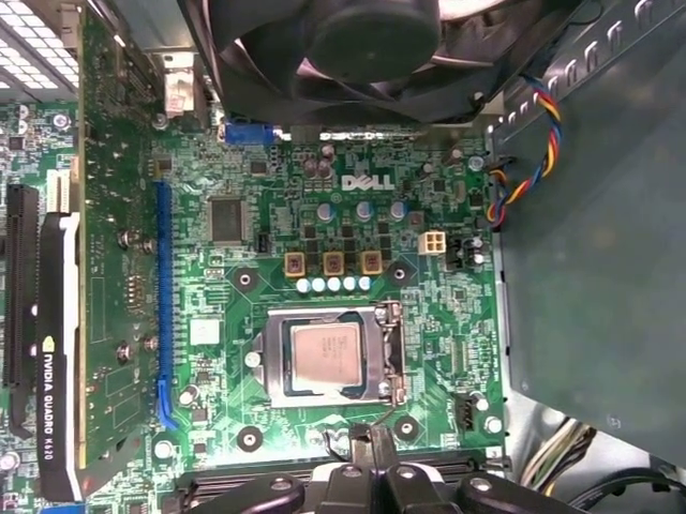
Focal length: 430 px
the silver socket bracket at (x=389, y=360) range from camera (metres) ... 0.205
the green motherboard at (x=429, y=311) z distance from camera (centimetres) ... 21.2
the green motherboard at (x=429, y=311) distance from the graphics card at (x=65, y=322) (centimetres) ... 15.3
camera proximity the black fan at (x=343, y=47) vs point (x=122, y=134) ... black fan at (x=343, y=47)
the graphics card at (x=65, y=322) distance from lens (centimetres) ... 12.9
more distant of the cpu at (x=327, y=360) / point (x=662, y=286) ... cpu at (x=327, y=360)
